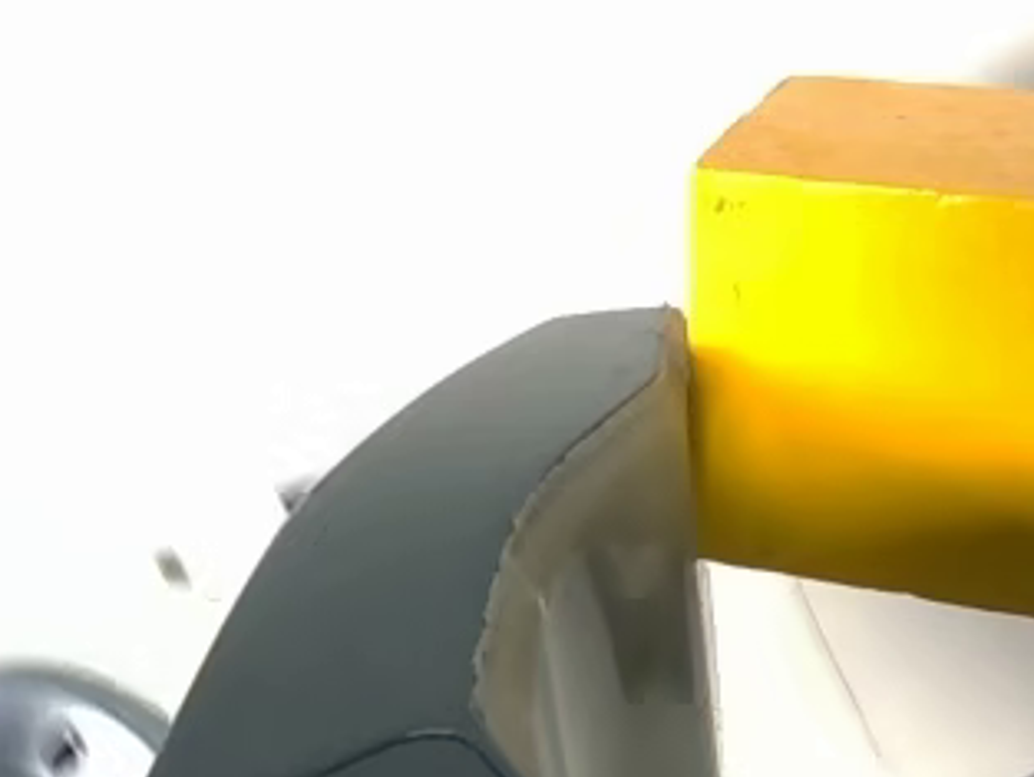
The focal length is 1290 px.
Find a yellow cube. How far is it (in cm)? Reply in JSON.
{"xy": [933, 342], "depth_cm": 10.7}
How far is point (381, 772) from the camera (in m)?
0.074
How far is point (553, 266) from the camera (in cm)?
26.5
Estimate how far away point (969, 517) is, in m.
0.112
